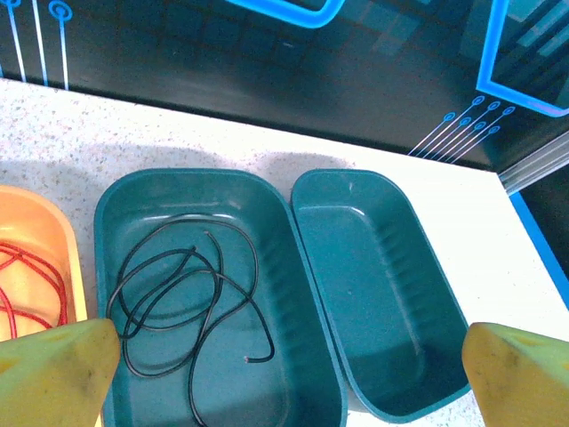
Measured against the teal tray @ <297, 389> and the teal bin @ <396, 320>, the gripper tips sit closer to the teal tray.
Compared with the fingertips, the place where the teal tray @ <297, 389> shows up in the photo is lower.
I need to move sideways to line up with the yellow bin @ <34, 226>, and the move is 189 millimeters to the left.
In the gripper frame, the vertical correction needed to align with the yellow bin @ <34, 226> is 51 millimeters down.
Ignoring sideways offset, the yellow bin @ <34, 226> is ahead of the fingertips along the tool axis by 150 millimeters.
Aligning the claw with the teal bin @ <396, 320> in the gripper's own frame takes 122 millimeters to the right and 216 millimeters down.
